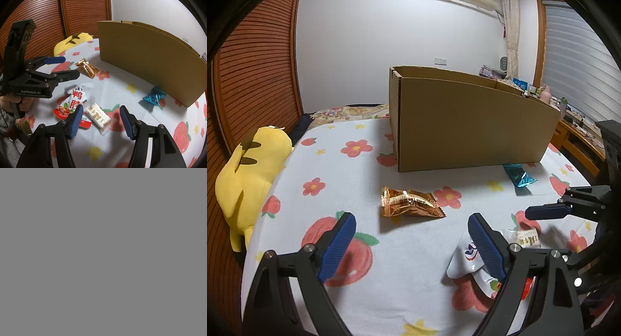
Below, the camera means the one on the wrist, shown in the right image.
The real-world width of the gold packet at pixel 411,202 is close to 2.6 centimeters.
The bar at pixel 526,237 and the flowered bedsheet at pixel 367,258 sit about 15.7 centimeters from each other.
